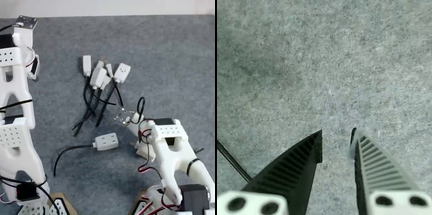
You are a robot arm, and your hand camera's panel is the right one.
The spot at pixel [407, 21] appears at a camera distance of 161 millimetres.
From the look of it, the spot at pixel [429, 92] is 174 millimetres from the camera.
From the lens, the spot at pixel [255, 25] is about 175 millimetres away.
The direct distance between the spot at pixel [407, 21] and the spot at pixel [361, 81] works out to 60 millimetres.
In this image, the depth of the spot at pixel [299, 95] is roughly 187 millimetres.
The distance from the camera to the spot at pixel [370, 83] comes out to 177 millimetres.
